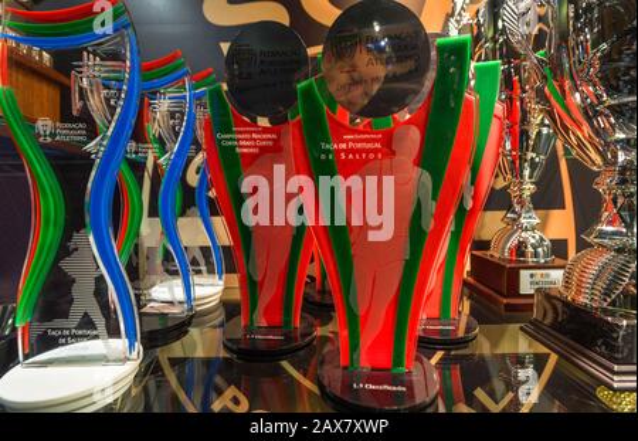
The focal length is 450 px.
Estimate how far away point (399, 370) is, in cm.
31.8
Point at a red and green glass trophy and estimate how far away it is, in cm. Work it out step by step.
Position in the image: (261, 189)
Endpoints: (253, 24), (270, 356)
Size in pixels = √((270 - 253)² + (356 - 24)²) = 332 px
Physical size ≈ 29.0 cm
Distance from the camera = focal length × physical size / size in pixels = 450 × 29.0 / 332 = 39.3 cm
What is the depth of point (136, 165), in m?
0.484
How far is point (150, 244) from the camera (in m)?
0.505
